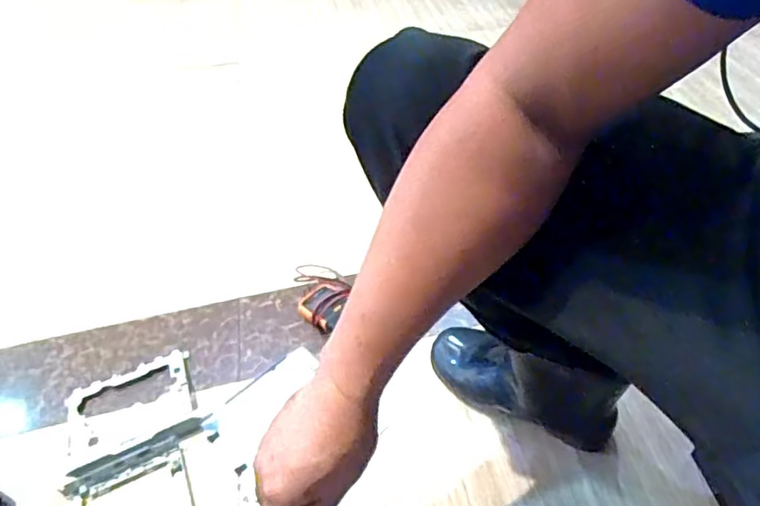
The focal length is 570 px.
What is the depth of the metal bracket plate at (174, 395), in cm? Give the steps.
Endpoints: (66, 430), (191, 378)
True size ≈ 16.9 cm
Size in the image = √((191 − 66)² + (430 − 378)²) = 135 px
Distance from the camera = focal length × true size / size in the image = 570 × 16.9 / 135 = 71.4 cm
